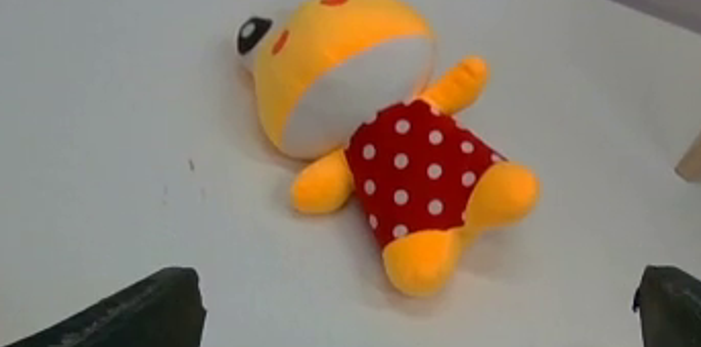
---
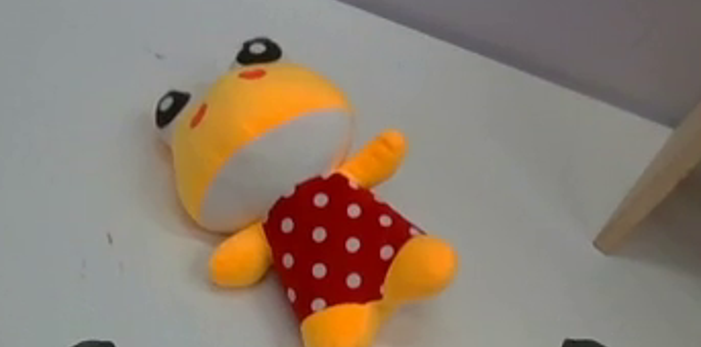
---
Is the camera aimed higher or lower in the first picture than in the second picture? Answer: lower
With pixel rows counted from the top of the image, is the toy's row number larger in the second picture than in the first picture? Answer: yes
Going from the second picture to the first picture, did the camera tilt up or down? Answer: down
